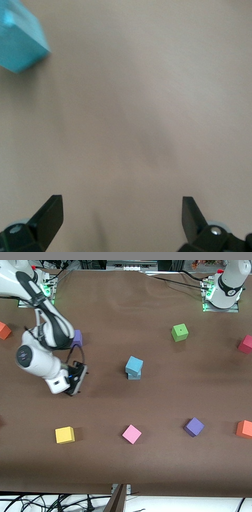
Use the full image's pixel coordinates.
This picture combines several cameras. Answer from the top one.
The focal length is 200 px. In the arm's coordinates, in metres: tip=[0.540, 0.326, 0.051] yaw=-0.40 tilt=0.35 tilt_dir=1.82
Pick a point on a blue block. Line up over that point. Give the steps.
Blue block: pixel (8, 36)
Spot straight below the gripper: (138, 190)
Error right in the image ≈ -0.145 m
Error up in the image ≈ 0.176 m
Image right, in the arm's axes = (cos(yaw), sin(yaw)) = (cos(-0.40), sin(-0.40)) = (0.921, -0.389)
Image up, in the arm's axes = (-sin(yaw), cos(yaw)) = (0.389, 0.921)
Move = error right × image right + error up × image up = -0.145 × (0.921, -0.389) + 0.176 × (0.389, 0.921) = (-0.065, 0.219) m
Target = tip + move = (0.540, 0.326) + (-0.065, 0.219) = (0.475, 0.545) m
Distance to move = √((-0.065)² + 0.219²) = 0.228 m
Lined up before the move (within 0.02 m)? 0.228 ≥ 0.02, so no
